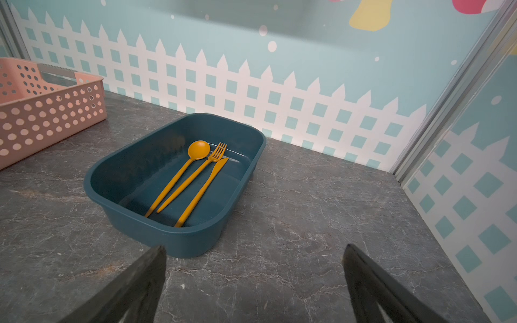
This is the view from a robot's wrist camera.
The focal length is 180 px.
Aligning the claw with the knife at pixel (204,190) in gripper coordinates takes 7.4cm left and 8.4cm down.
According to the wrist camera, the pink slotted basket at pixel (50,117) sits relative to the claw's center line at 0.5cm up.
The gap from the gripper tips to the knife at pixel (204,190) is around 20.0cm.
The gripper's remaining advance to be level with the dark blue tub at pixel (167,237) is 5.8cm.
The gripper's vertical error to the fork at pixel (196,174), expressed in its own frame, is 7.6cm down.
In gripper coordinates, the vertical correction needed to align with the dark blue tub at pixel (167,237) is 5.4cm down.
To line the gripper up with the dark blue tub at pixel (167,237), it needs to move 7.9cm left.
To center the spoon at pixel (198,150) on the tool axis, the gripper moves 10.2cm left and 6.1cm down.
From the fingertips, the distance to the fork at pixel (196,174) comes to 22.9cm.
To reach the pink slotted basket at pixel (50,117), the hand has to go left.
